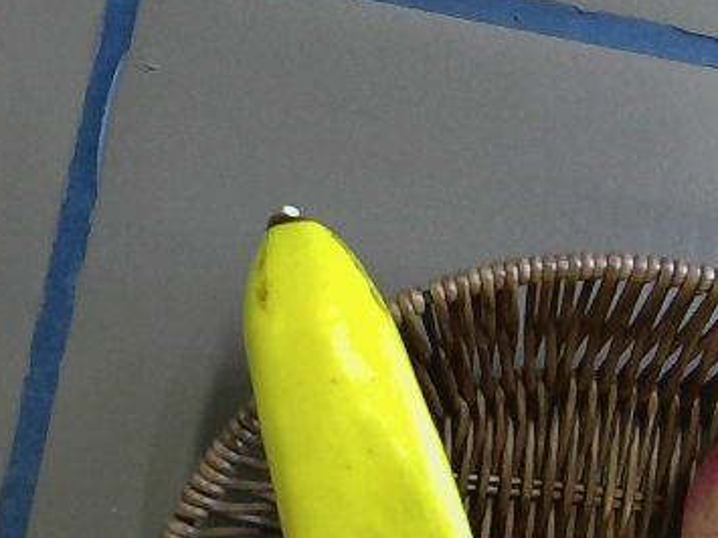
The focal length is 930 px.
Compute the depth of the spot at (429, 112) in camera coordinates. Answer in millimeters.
about 279 mm
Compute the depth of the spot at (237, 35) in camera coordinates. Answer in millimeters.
about 274 mm
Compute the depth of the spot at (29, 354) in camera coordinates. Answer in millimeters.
about 271 mm
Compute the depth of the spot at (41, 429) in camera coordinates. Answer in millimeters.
about 272 mm
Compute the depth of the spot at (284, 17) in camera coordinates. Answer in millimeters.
about 275 mm
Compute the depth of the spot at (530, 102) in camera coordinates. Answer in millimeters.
about 281 mm
